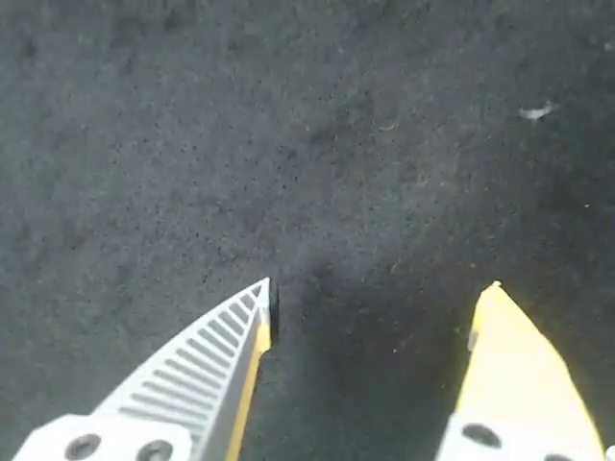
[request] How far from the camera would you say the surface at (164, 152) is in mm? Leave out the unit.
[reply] 137
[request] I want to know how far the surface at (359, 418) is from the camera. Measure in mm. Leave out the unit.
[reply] 148
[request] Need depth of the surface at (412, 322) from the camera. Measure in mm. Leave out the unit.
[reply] 143
